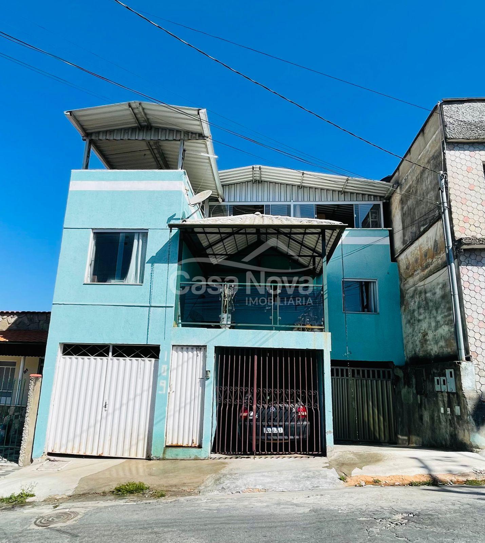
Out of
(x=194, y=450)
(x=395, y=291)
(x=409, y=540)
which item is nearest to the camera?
(x=409, y=540)

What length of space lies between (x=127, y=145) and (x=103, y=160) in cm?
102

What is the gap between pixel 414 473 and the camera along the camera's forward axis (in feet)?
21.2

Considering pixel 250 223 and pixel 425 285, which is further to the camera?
pixel 425 285

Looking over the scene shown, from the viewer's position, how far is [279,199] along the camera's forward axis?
554 inches

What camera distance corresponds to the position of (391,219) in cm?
1343

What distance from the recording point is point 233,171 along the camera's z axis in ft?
44.8

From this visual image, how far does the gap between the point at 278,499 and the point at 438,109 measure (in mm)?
9740

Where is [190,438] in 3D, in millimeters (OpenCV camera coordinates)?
(-1055, 3379, 8133)

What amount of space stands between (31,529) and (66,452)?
372 cm

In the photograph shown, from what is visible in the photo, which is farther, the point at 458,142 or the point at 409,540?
the point at 458,142

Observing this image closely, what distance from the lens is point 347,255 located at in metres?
13.0

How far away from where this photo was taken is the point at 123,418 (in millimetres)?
8250

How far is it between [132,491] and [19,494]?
66.8 inches

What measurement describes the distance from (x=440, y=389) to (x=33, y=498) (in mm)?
8296

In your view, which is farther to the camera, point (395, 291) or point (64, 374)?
point (395, 291)

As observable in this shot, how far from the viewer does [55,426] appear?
8.32 m

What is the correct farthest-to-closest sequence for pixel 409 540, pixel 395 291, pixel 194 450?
1. pixel 395 291
2. pixel 194 450
3. pixel 409 540

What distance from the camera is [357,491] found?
590 centimetres

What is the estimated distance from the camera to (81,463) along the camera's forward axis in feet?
25.5

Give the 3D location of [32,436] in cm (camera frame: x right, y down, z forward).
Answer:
(-426, 334, 814)

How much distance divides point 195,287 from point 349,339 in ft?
16.8

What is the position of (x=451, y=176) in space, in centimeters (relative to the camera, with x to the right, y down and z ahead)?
(505, -228, 968)
